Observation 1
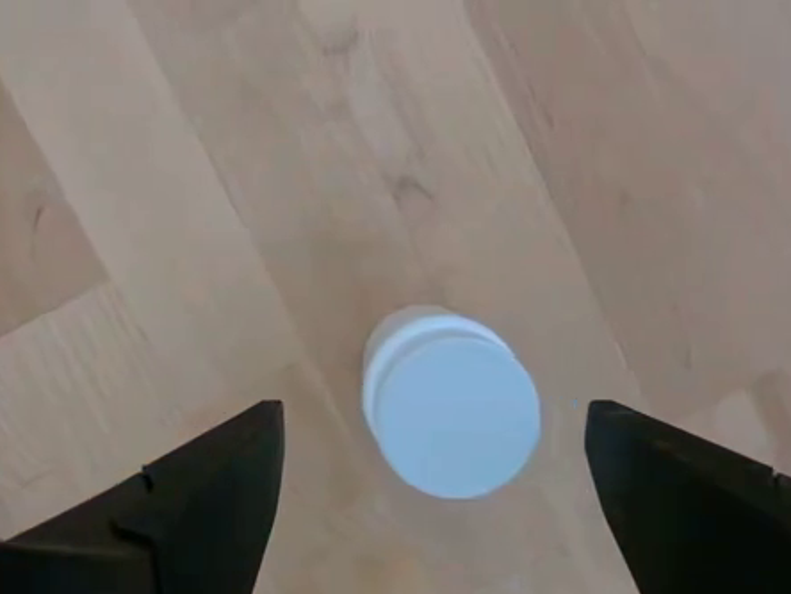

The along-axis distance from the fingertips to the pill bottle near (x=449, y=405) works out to 0.9 cm.
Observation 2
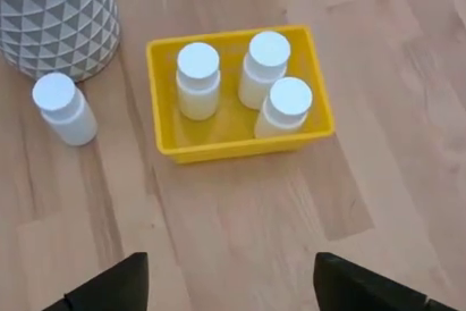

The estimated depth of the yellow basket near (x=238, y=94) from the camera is 37.5 cm.
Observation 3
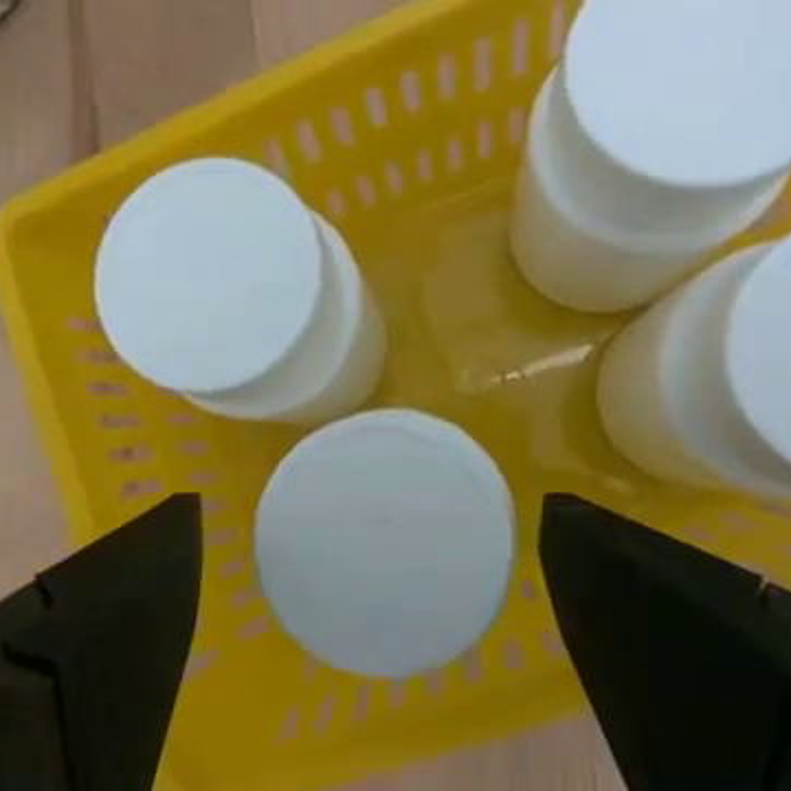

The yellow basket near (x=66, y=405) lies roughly 5.7 cm from the fingertips.
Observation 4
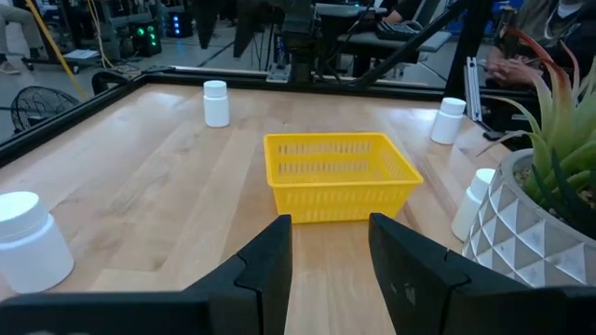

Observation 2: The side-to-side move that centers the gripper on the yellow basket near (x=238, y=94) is 3.4 cm to the right.
